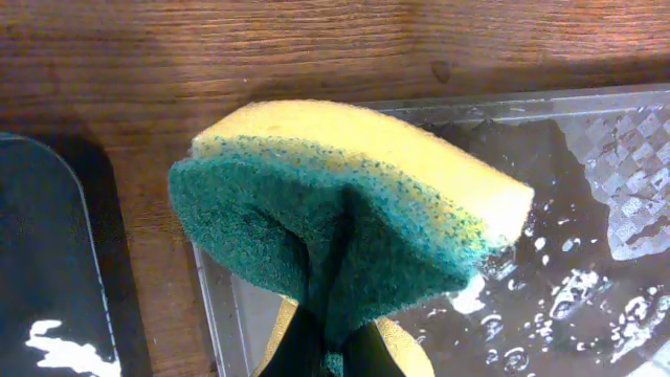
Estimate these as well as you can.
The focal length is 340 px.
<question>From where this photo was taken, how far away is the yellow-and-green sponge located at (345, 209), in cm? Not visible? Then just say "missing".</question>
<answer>7.1 cm</answer>
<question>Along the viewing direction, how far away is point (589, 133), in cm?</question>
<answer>21.1 cm</answer>
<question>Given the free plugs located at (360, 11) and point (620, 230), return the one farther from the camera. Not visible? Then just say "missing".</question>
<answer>missing</answer>
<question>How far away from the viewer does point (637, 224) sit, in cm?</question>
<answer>23.6 cm</answer>
